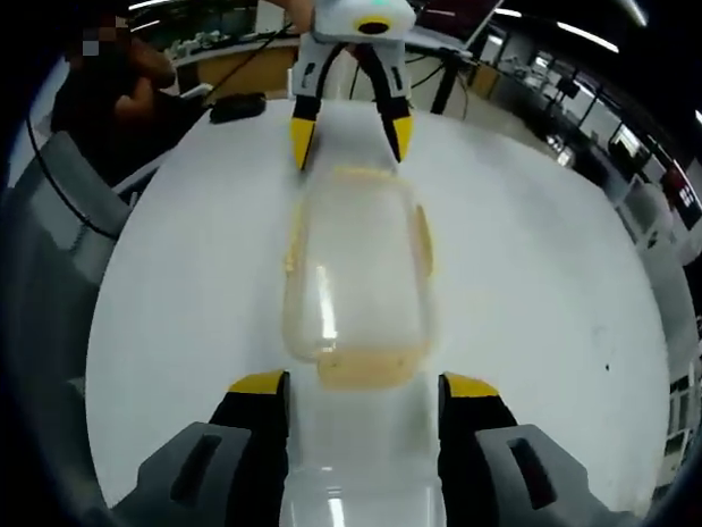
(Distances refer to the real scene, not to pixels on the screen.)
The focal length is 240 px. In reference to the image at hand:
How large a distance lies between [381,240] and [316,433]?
157 millimetres

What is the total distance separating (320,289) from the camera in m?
0.17

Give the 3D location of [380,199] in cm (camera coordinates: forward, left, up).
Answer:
(23.0, -2.9, 6.3)

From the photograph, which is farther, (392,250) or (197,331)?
(392,250)

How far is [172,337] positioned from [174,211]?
0.14 metres

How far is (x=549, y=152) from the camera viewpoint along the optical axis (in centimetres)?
254.7

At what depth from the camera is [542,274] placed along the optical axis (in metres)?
0.21

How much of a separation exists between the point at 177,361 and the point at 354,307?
14.0 cm

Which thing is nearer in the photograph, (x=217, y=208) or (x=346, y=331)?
(x=346, y=331)

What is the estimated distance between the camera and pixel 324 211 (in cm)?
21.3

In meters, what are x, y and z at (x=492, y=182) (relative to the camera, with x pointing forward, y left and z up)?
(0.285, -0.200, 0.117)

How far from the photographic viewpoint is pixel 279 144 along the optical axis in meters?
0.27

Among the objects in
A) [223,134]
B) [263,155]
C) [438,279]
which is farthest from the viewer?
[223,134]

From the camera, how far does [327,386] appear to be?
138mm

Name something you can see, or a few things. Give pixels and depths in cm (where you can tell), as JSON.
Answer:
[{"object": "white table", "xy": [533, 289], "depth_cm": 19.6}, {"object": "clear lid", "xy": [363, 483]}, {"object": "clear plastic food container", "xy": [356, 277]}, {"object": "person", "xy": [124, 84]}]

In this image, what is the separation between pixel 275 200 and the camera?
0.22m

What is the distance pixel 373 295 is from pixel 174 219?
0.21 meters

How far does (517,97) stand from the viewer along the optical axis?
2809 mm
